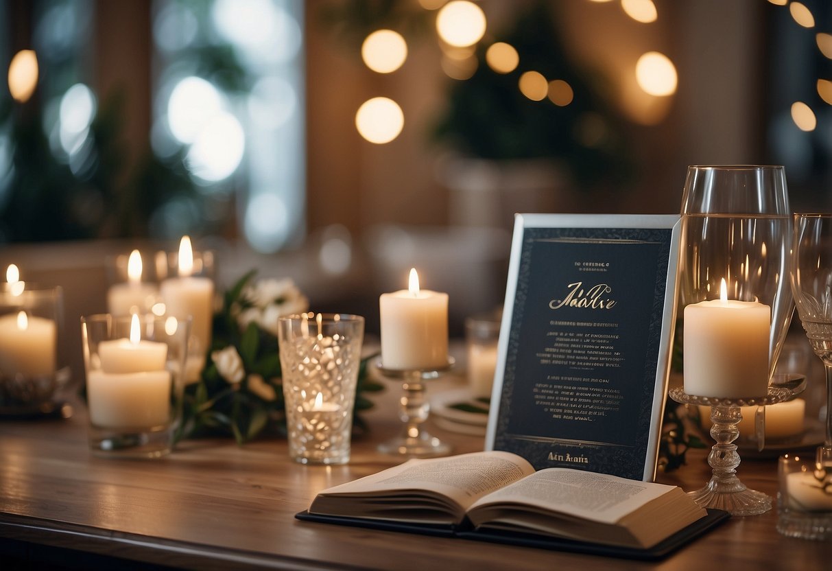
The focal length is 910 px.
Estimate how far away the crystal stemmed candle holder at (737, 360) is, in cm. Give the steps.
Endpoints: (748, 166), (731, 514)
Actual span ≈ 37.6 cm
Apparent span = √((748 - 731)² + (514 - 166)²) = 348 px
Depth = focal length · actual span / apparent span = 910 · 37.6 / 348 = 98.3 cm
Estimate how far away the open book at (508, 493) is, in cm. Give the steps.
Endpoints: (360, 478), (706, 514)
Actual span ≈ 34.4 cm
Apparent span = √((706 - 360)² + (514 - 478)²) = 348 px
Depth = focal length · actual span / apparent span = 910 · 34.4 / 348 = 90.0 cm
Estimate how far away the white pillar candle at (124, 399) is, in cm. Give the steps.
Endpoints: (87, 399), (170, 399)
Actual span ≈ 11.1 cm
Apparent span = 170 - 87 = 83 px
Depth = focal length · actual span / apparent span = 910 · 11.1 / 83 = 121.7 cm
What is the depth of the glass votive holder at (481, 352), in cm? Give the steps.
Endpoints: (483, 316), (483, 397)
Actual span ≈ 13.0 cm
Apparent span = 397 - 316 = 81 px
Depth = focal length · actual span / apparent span = 910 · 13.0 / 81 = 146.0 cm
